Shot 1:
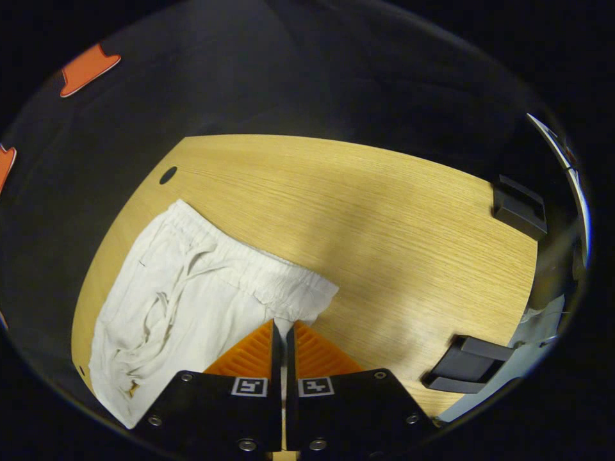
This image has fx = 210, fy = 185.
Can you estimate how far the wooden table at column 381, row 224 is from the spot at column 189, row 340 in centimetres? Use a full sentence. As the crow flies, the spot at column 189, row 340 to the wooden table at column 381, row 224 is 22.1 cm.
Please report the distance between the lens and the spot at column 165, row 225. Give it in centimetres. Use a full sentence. The range from the camera to the spot at column 165, row 225 is 25.5 cm.
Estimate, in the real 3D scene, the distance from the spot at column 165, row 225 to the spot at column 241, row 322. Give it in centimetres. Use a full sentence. The straight-line distance between the spot at column 165, row 225 and the spot at column 241, row 322 is 21.4 cm.
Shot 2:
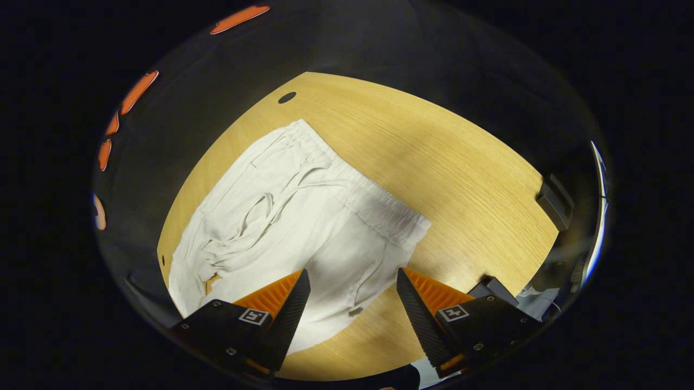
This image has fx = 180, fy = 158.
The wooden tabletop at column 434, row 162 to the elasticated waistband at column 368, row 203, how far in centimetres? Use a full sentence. The vector from the wooden tabletop at column 434, row 162 to the elasticated waistband at column 368, row 203 has a length of 9.7 cm.
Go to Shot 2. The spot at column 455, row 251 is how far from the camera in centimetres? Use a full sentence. The z-distance from the camera to the spot at column 455, row 251 is 14.3 cm.
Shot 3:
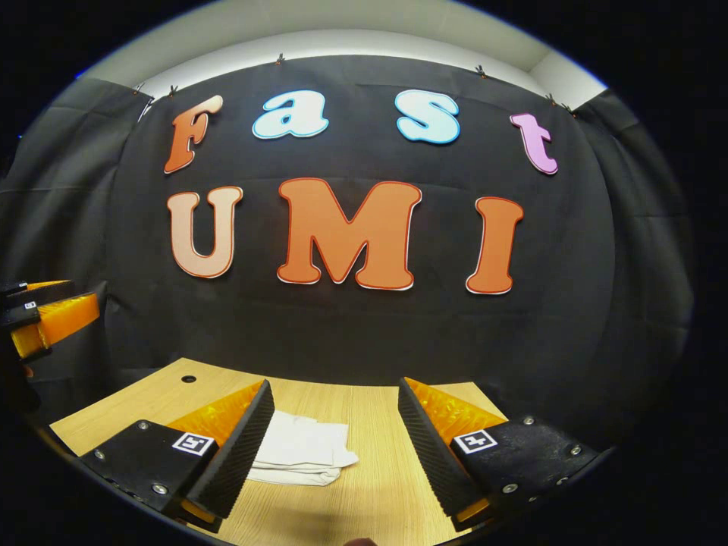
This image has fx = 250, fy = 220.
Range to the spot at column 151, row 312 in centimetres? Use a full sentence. From the viewpoint of this photo, the spot at column 151, row 312 is 62.5 cm away.
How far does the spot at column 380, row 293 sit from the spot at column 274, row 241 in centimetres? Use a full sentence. The segment joining the spot at column 274, row 241 and the spot at column 380, row 293 has a length of 32.1 cm.
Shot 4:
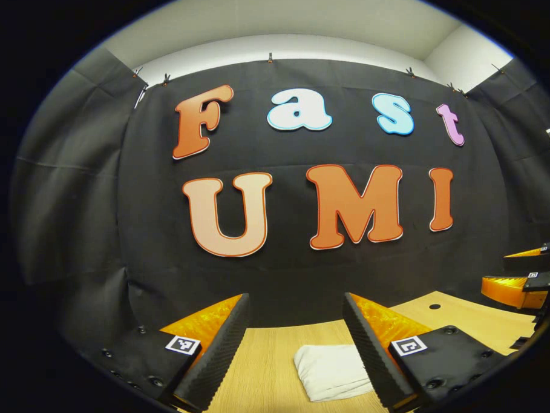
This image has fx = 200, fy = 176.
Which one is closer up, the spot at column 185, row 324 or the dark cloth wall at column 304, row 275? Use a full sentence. From the camera's viewpoint, the closer of the spot at column 185, row 324 and the dark cloth wall at column 304, row 275 is the spot at column 185, row 324.
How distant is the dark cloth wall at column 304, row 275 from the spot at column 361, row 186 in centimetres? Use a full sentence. Taking depth into account, the spot at column 361, row 186 and the dark cloth wall at column 304, row 275 are 33.7 cm apart.
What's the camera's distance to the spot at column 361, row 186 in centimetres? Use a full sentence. Seen from the camera, the spot at column 361, row 186 lies at a depth of 50.5 cm.
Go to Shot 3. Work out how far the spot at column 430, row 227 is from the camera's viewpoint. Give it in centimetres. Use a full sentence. The estimated depth of the spot at column 430, row 227 from the camera is 61.0 cm.
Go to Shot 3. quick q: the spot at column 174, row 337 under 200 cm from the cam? Yes
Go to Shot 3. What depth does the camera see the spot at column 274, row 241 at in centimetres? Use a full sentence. The spot at column 274, row 241 appears at a camera distance of 61.0 cm.
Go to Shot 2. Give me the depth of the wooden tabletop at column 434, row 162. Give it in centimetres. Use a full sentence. Along the camera's viewing axis, the wooden tabletop at column 434, row 162 is 18.5 cm out.
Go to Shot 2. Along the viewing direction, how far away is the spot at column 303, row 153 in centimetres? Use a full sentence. The camera's distance to the spot at column 303, row 153 comes out to 23.9 cm.
